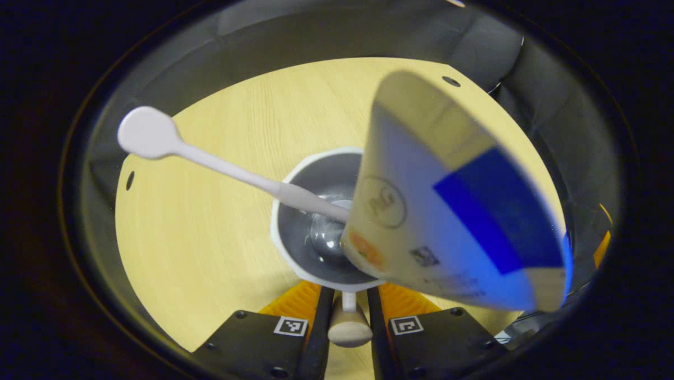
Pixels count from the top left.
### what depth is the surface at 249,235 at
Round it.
14 cm

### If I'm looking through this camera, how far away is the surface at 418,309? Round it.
6 cm

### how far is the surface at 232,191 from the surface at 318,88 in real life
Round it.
18 cm

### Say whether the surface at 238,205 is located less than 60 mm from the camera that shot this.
no

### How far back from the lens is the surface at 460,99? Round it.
19 cm

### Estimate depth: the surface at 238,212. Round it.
15 cm

